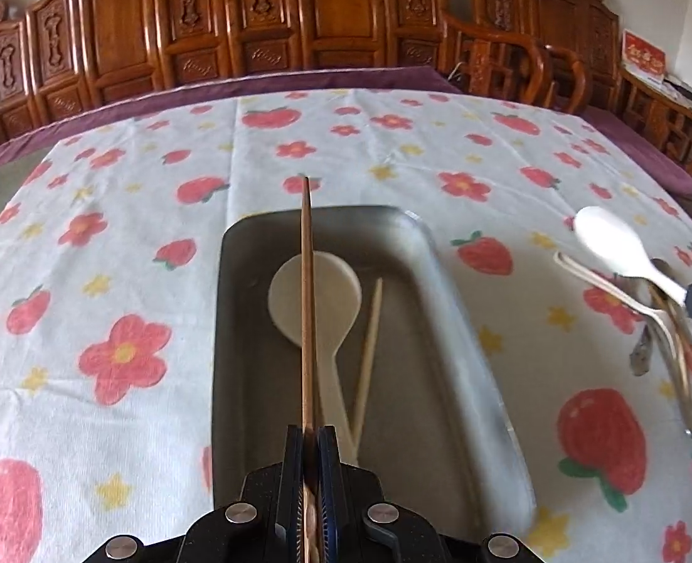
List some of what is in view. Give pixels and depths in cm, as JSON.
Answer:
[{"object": "brown chopstick", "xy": [307, 317], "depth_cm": 15.8}, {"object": "tray", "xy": [463, 354], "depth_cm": 18.7}]

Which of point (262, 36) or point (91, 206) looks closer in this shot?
point (91, 206)

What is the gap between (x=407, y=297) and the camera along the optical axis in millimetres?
260

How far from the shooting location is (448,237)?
1.035 ft

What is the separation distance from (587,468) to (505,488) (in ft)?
0.292

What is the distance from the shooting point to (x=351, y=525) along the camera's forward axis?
72 millimetres

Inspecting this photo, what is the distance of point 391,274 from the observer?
270 millimetres

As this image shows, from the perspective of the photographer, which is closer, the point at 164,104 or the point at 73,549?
the point at 73,549

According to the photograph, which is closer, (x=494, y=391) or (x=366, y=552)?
(x=366, y=552)

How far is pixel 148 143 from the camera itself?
0.453 m

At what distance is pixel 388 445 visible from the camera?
18.8 centimetres

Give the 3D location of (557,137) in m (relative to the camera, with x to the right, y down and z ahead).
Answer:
(0.350, -0.250, 0.542)

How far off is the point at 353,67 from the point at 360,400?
1197 mm

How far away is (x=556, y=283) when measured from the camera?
0.943 feet

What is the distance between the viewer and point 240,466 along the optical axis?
0.548ft

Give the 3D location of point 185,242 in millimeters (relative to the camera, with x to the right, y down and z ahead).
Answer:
(-132, -35, 300)

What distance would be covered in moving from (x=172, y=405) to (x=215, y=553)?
0.161 m

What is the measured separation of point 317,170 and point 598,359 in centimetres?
30.8
